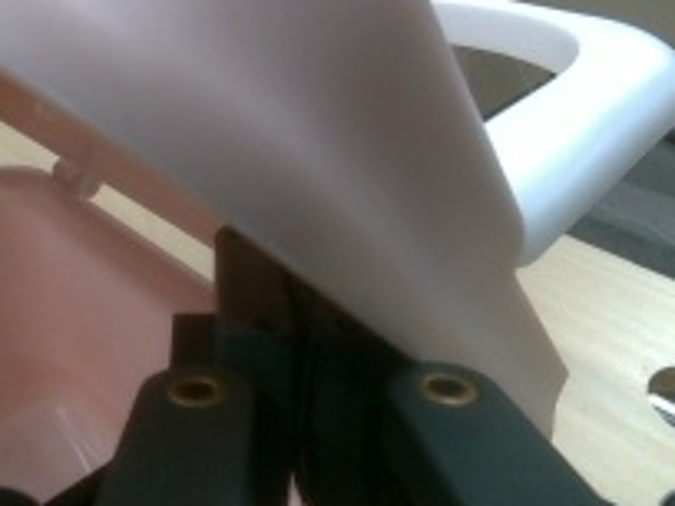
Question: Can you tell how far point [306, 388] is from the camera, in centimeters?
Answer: 8.3

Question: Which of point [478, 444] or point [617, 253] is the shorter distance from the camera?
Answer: point [478, 444]

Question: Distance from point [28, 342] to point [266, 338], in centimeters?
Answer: 25.4

